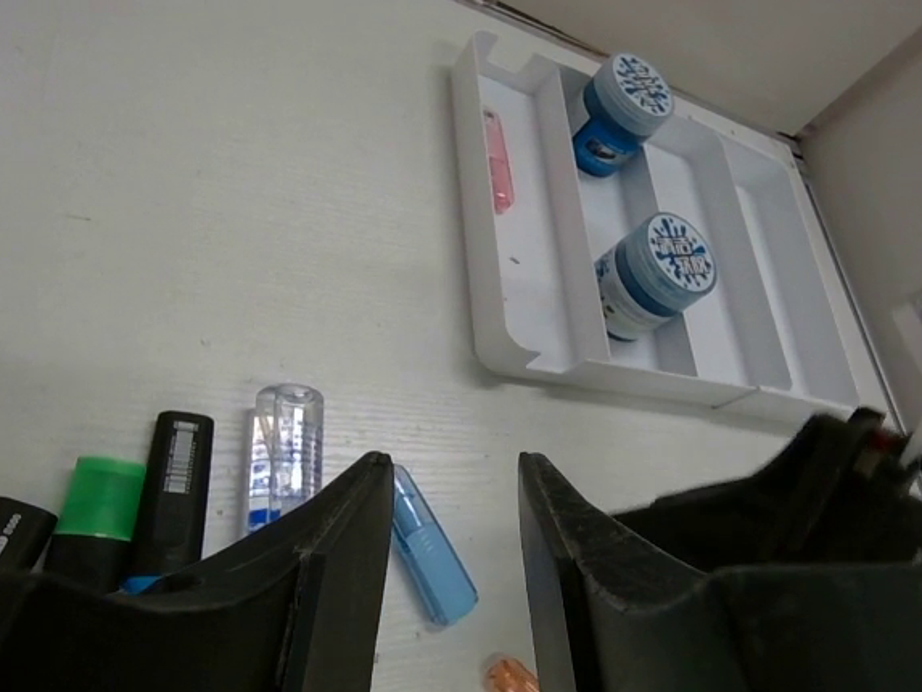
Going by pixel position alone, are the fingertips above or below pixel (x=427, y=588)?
above

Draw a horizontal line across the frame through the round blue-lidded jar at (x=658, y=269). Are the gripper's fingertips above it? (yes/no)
no

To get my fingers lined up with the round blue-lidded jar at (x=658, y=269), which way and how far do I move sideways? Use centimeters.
12.0 cm to the right

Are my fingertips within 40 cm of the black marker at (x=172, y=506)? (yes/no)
yes

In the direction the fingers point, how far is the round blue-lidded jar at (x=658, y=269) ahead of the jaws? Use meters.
0.230 m

